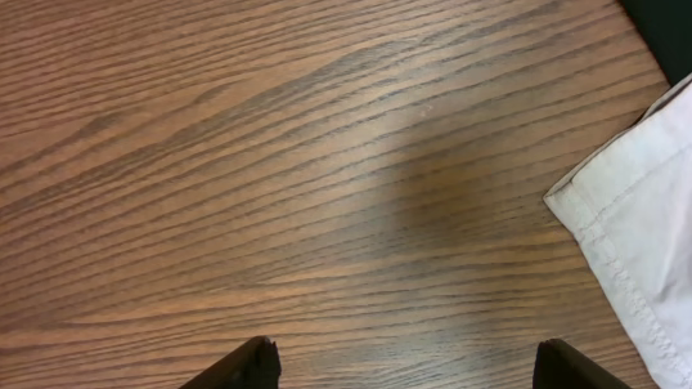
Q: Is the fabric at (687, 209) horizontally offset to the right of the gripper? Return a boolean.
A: True
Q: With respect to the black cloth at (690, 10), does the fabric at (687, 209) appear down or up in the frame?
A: Down.
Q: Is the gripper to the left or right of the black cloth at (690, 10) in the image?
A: Left.
